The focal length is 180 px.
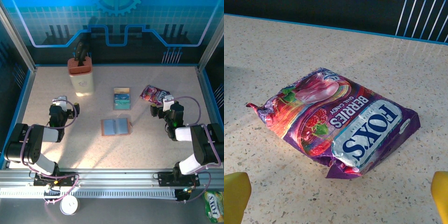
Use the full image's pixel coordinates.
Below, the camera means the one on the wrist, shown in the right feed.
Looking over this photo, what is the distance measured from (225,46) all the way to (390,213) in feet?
1.18

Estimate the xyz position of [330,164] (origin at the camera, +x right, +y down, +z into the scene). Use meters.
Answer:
(-0.005, 0.048, 0.165)

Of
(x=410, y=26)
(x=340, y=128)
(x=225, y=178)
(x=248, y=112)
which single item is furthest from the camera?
(x=410, y=26)

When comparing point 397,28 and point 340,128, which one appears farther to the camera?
point 397,28

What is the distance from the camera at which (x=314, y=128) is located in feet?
0.54

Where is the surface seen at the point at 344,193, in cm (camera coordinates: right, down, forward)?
(0.7, 7.5, 16.6)

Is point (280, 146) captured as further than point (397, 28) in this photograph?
No

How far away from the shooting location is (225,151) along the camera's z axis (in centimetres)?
18.7

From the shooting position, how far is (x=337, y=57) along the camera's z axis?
1.051 feet

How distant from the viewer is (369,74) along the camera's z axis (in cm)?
29.1

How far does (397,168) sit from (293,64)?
0.22 metres

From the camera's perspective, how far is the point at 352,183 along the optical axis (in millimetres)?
173

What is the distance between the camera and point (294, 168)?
0.18 metres

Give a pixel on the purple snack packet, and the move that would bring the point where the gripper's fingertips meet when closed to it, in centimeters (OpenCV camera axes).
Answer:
(337, 121), offset (-0.1, -2.7, 7.6)

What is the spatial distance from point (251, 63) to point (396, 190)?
0.27 metres

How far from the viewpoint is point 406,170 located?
0.604 feet

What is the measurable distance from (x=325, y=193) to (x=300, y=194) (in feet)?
0.08

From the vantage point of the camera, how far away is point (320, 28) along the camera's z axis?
0.40 metres
